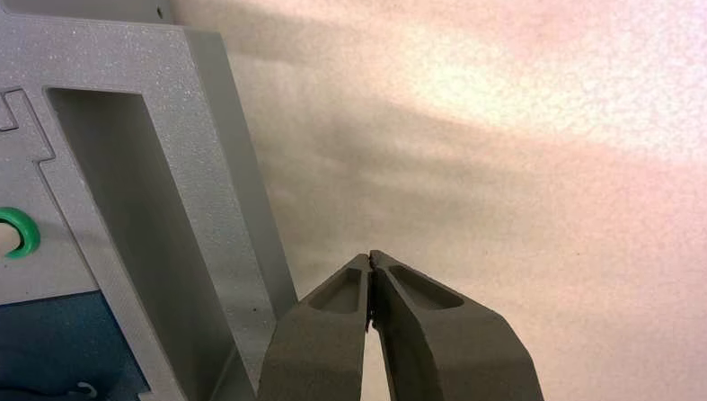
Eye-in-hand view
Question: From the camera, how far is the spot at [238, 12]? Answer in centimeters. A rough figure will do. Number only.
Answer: 16

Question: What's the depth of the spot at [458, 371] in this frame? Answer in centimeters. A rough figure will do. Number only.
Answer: 7

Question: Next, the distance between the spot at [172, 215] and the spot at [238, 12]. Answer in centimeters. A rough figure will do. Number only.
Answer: 10

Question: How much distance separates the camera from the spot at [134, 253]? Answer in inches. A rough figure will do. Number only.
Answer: 4

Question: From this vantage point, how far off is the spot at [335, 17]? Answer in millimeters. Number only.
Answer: 161

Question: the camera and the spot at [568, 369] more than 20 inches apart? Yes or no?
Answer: No.

